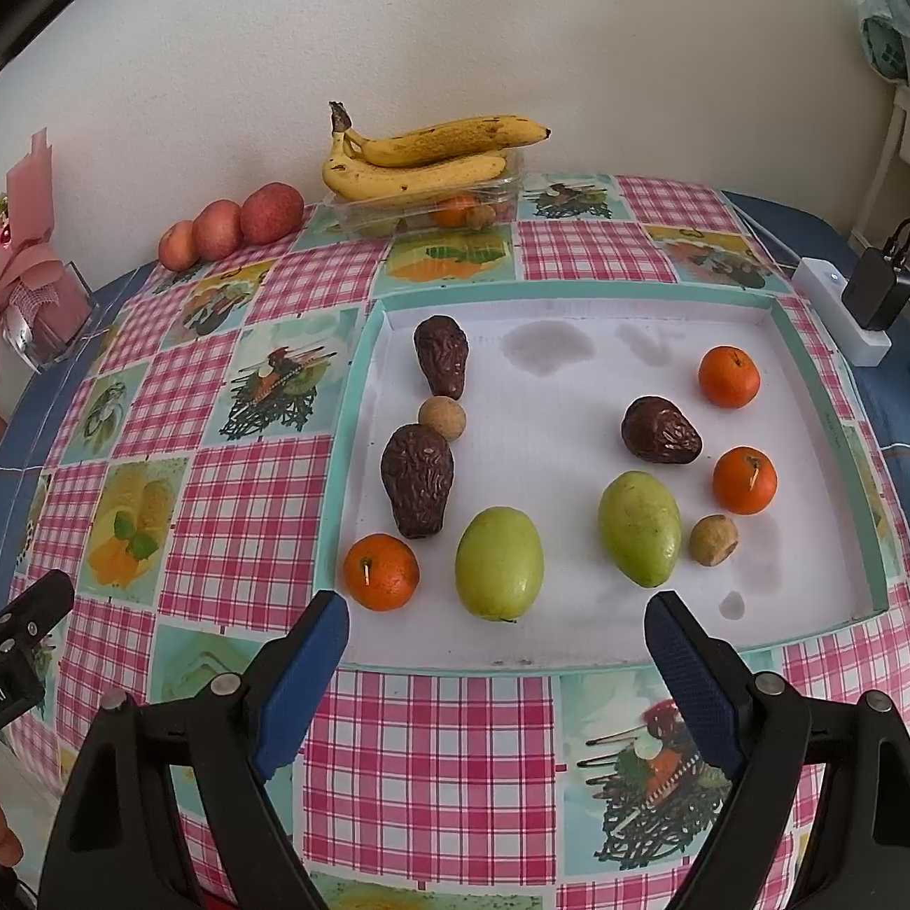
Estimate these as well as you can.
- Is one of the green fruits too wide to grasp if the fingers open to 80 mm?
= No.
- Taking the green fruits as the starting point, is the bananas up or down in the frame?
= up
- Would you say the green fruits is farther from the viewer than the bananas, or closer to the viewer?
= closer
